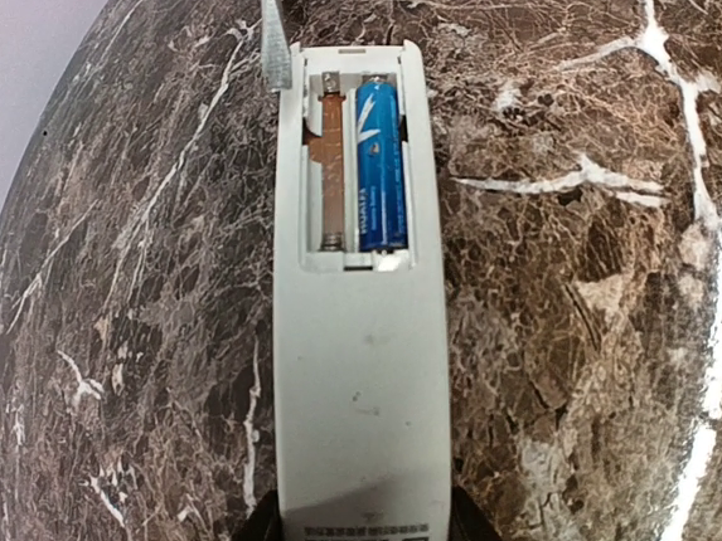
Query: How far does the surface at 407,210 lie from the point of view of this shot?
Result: about 9.2 cm
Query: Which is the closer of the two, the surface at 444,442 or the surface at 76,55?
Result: the surface at 444,442
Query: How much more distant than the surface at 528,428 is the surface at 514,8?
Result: about 4.1 cm
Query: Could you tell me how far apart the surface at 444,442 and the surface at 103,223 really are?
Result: about 25.5 cm
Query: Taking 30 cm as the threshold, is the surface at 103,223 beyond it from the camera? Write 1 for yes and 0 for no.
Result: 0
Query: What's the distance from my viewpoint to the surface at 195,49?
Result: about 25.7 cm
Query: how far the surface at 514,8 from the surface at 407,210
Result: about 13.2 cm
